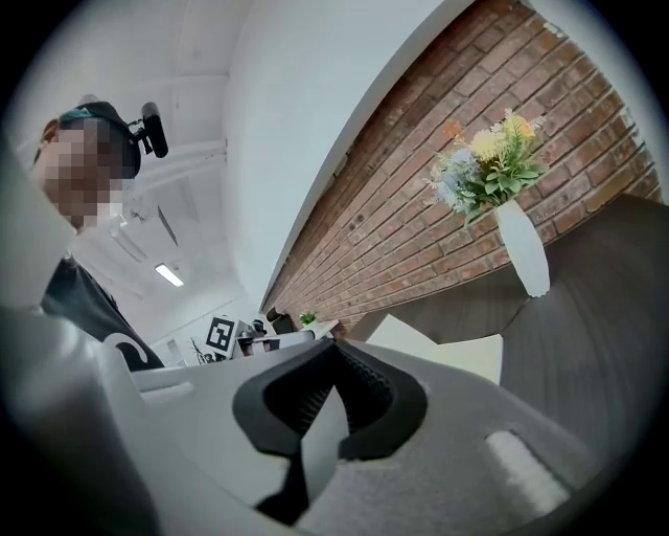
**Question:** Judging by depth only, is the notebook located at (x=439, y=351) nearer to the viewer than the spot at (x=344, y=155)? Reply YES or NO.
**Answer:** YES

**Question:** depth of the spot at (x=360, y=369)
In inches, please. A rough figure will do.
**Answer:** 3 inches

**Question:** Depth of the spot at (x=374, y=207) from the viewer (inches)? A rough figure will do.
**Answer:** 24 inches

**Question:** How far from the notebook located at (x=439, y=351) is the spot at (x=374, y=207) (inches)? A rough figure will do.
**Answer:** 22 inches

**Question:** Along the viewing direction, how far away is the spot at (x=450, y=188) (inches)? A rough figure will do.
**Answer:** 10 inches

